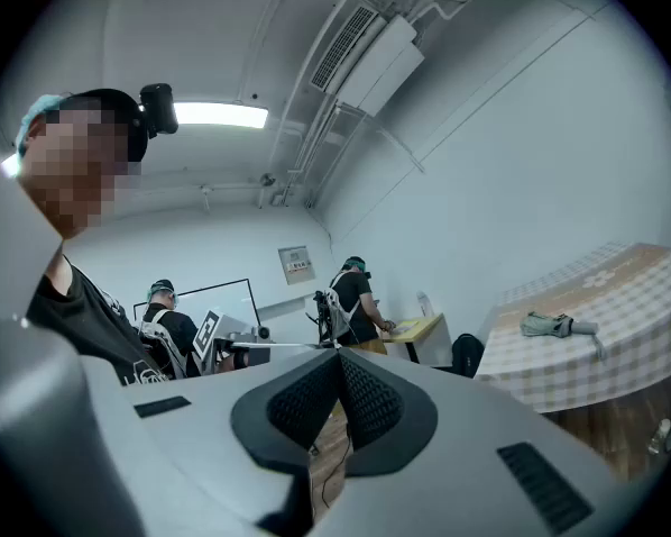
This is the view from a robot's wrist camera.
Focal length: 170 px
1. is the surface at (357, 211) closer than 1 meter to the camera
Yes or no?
no
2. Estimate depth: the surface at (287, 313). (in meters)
2.139 meters
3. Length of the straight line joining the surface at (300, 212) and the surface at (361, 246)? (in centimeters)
125.1 centimeters
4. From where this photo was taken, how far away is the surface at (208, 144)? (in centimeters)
143.1 centimeters
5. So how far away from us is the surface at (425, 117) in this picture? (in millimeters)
1183 millimeters
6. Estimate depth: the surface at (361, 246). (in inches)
89.5 inches
